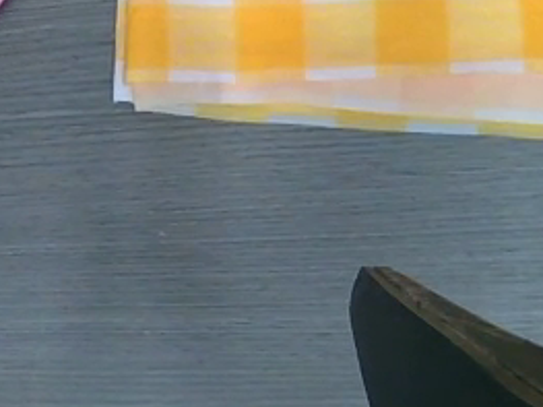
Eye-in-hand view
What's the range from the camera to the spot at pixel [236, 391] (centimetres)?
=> The spot at pixel [236, 391] sits about 31.4 cm away.
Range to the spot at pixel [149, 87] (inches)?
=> 12.0 in from the camera.
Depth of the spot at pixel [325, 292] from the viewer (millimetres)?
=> Around 315 mm.
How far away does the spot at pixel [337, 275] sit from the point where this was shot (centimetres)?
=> Around 31.6 cm.
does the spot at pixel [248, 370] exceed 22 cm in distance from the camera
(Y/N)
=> Y
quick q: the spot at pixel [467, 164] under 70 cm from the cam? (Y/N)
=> Y
